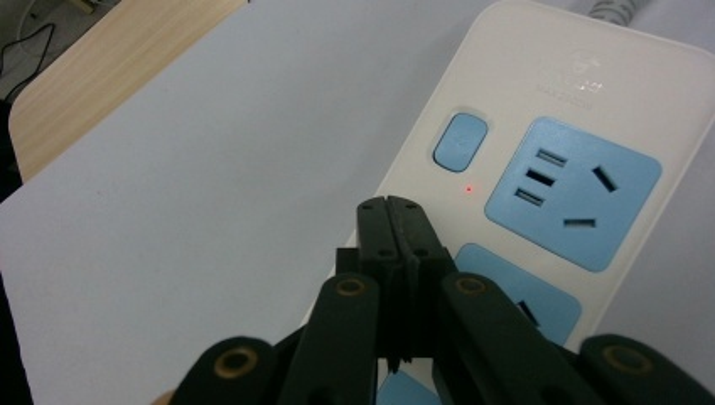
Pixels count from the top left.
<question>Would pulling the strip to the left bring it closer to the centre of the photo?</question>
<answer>yes</answer>
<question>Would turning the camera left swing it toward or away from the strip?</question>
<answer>away from</answer>
